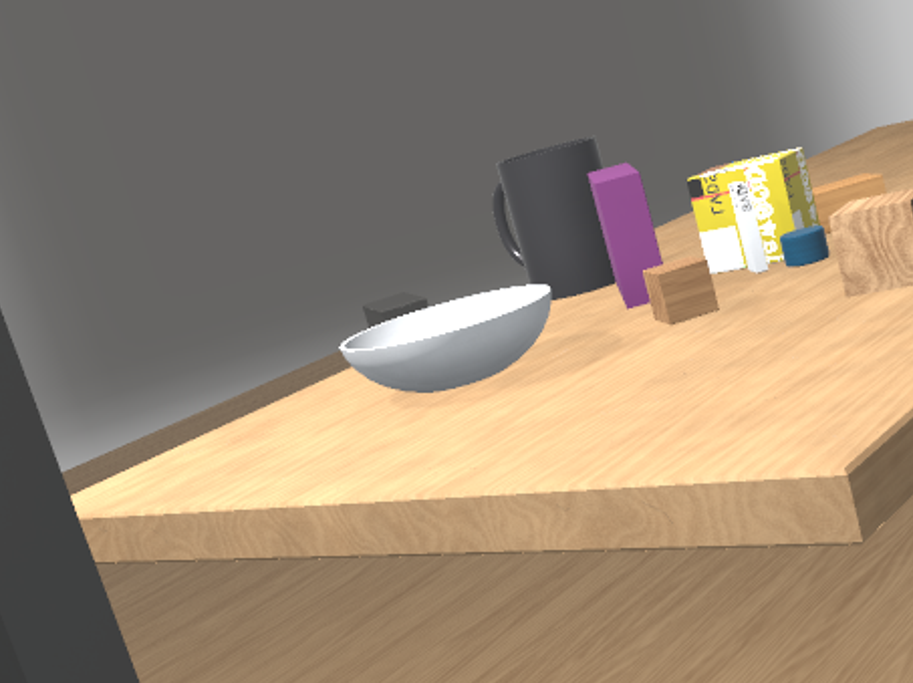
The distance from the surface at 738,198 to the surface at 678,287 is 12.1 centimetres.
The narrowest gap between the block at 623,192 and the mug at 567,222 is 0.7 centimetres.
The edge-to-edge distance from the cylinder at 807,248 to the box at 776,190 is 0.5 centimetres.
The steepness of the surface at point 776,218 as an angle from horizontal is 90 deg.
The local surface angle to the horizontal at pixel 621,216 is 90 deg.
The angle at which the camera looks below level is 9 deg.
